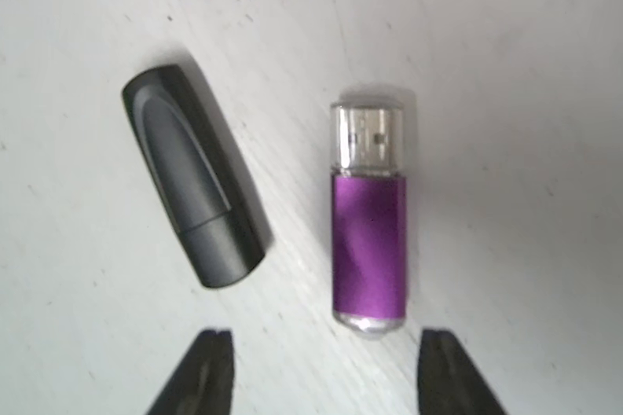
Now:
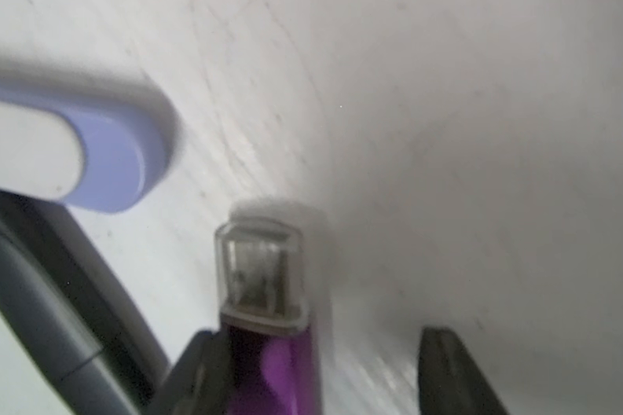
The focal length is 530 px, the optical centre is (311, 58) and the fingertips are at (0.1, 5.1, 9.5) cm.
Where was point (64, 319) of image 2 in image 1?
[198, 183]
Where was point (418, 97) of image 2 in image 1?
[502, 8]
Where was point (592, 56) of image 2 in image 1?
out of view
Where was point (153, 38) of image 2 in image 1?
out of view
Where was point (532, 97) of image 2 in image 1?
[592, 3]
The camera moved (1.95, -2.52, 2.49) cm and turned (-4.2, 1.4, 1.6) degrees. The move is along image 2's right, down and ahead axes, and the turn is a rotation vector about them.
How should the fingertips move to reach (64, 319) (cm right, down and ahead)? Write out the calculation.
In image 1: (198, 183)
Lens distortion: small
Without the rotation = (198, 183) rotated by (4.2, -1.4, -1.6) degrees = (189, 146)
Disparity in y = 146 - 319 = -173 px
Pixels from centre = 146 - 58 = 88 px
Depth = (focal length · move down - pixels from centre · move ahead) / disparity = (530 · (-2.52) - 88 · 2.49) / (-173) = (-1335.6 - 219.12) / (-173) = -1554.72 / (-173) = 9.0 cm
Right of the camera ≈ -4.2 cm
Down from the camera ≈ 4.1 cm
From the fingertips = (right, down, depth) - fingertips = (-4.2, 4.1, 9.0) - (0.1, 5.1, 9.5) = (-4.3, -1.0, -0.5) cm
Between the fingers? maybe
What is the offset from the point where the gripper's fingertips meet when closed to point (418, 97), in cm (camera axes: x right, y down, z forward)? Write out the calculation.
In image 1: (502, 8)
Lens distortion: small
Without the rotation = (502, 8) rotated by (4.2, -1.4, -1.6) degrees = (487, -36)
Disparity in y = -36 - 97 = -133 px
Pixels from centre = -36 - 58 = -94 px
Depth = (focal length · move down - pixels from centre · move ahead) / disparity = (530 · (-2.52) - (-94) · 2.49) / (-133) = (-1335.6 - (-234.06)) / (-133) = -1101.54 / (-133) = 8.3 cm
Right of the camera = (x - centre x) · depth / focal length = (418 - 311) · 8.3 / 530 = 1.7 cm
Down from the camera = (y - centre y) · depth / focal length = (97 - 58) · 8.3 / 530 = 0.6 cm
From the fingertips = (right, down, depth) - fingertips = (1.7, 0.6, 8.3) - (0.1, 5.1, 9.5) = (1.6, -4.5, -1.2) cm
Between the fingers? no
